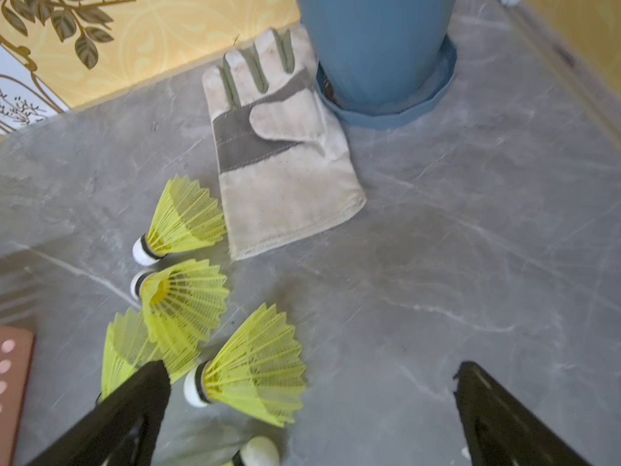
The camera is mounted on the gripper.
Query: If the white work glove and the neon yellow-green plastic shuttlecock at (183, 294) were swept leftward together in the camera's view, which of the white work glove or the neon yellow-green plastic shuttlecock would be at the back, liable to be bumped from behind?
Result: the white work glove
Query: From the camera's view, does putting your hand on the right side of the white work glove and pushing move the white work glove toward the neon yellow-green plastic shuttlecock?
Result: yes
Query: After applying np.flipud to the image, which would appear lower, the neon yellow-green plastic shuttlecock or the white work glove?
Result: the white work glove
